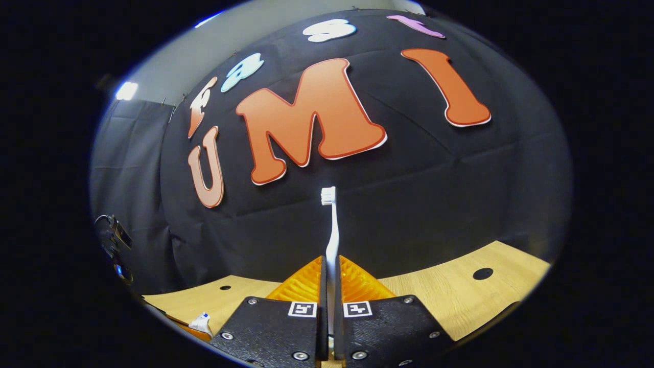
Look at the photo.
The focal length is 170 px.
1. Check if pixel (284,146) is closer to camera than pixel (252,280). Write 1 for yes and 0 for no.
1
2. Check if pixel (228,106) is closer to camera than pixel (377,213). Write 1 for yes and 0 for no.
0
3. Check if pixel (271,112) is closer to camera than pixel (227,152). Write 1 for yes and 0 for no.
1
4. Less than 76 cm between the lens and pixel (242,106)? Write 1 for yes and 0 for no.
1
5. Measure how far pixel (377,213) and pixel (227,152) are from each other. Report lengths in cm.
50.5 cm
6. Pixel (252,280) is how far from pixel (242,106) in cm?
77.1 cm
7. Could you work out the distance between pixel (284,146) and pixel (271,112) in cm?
12.4 cm
